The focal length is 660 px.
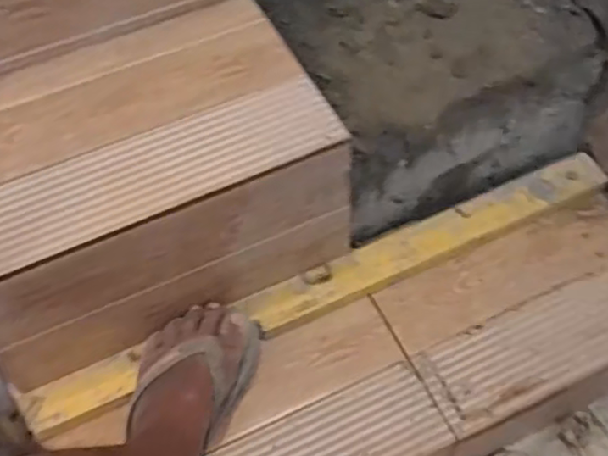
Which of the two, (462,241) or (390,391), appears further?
(462,241)

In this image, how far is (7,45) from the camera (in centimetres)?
69.2

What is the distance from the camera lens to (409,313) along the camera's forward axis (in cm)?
76.8

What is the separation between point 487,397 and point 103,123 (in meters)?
0.489

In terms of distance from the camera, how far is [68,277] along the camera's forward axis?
602 mm

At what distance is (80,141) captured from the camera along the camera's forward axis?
63.2 cm

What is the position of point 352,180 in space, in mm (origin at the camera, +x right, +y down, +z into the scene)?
(52, -50, 712)

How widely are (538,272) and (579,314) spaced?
0.067m

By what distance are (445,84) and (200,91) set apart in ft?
0.875

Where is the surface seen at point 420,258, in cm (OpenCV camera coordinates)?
(14.0, 3.8, 79.7)

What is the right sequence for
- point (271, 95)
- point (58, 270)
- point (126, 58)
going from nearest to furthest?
1. point (58, 270)
2. point (271, 95)
3. point (126, 58)

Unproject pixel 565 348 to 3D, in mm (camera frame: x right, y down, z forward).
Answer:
(292, 136, 738)

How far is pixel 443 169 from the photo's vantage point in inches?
30.62

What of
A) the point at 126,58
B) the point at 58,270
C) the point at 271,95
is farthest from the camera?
the point at 126,58

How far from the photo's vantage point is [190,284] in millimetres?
702

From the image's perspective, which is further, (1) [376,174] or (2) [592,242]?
(2) [592,242]

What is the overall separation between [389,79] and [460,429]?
1.259ft

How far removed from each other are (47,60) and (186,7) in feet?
0.532

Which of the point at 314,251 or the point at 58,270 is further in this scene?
the point at 314,251

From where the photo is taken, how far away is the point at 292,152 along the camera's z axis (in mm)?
624

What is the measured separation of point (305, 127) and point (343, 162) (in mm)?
51

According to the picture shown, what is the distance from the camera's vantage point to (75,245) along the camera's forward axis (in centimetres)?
57.9

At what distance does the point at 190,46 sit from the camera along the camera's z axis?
713mm
